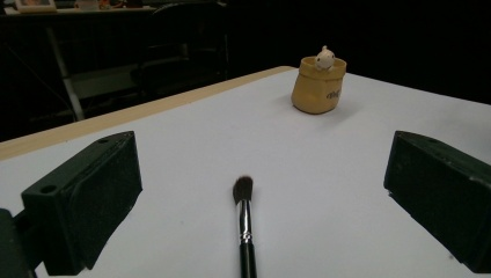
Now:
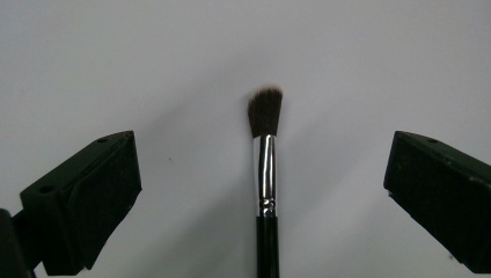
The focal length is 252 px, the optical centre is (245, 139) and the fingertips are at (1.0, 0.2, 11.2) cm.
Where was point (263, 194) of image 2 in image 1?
[243, 231]
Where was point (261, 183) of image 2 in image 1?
[241, 225]
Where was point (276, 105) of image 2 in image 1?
[249, 185]
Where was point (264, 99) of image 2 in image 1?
[241, 181]
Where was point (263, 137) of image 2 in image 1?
[242, 201]
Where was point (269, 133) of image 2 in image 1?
[245, 199]
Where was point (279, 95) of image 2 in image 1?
[251, 180]
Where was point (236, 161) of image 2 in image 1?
[225, 219]
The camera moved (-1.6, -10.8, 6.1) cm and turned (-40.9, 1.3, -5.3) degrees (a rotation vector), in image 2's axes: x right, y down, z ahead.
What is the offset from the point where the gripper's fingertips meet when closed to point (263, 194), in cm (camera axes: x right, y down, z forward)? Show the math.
Match in image 1: (243, 231)
Lens distortion: small
Without the rotation = (243, 231) rotated by (40.9, -1.3, 5.3) degrees = (237, 42)
Disparity in y = 42 − 194 = -152 px
Pixels from centre = 42 − 139 = -97 px
Depth = (focal length × move down − pixels from centre × move ahead) ÷ disparity = (252 × (-10.8) − (-97) × 6.1) ÷ (-152) = (-2721.6 − (-591.7)) ÷ (-152) = -2129.9 ÷ (-152) = 14.0 cm
Right of the camera = (x − centre x) × depth ÷ focal length = (263 − 245) × 14.0 ÷ 252 = 1.0 cm
Down from the camera = (y − centre y) × depth ÷ focal length = (194 − 139) × 14.0 ÷ 252 = 3.1 cm
From the fingertips = (right, down, depth) − fingertips = (1.0, 3.1, 14.0) − (1.0, 0.2, 11.2) = (0.0, 2.9, 2.8) cm
Between the fingers? no
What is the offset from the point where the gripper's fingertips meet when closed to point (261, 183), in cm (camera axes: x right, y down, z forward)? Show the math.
Match in image 1: (241, 225)
Lens distortion: small
Without the rotation = (241, 225) rotated by (40.9, -1.3, 5.3) degrees = (236, 36)
Disparity in y = 36 − 183 = -147 px
Pixels from centre = 36 − 139 = -103 px
Depth = (focal length × move down − pixels from centre × move ahead) ÷ disparity = (252 × (-10.8) − (-103) × 6.1) ÷ (-147) = (-2721.6 − (-628.3)) ÷ (-147) = -2093.3 ÷ (-147) = 14.2 cm
Right of the camera = (x − centre x) × depth ÷ focal length = (261 − 245) × 14.2 ÷ 252 = 0.9 cm
Down from the camera = (y − centre y) × depth ÷ focal length = (183 − 139) × 14.2 ÷ 252 = 2.5 cm
From the fingertips = (right, down, depth) − fingertips = (0.9, 2.5, 14.2) − (1.0, 0.2, 11.2) = (-0.1, 2.3, 3.0) cm
Between the fingers? no
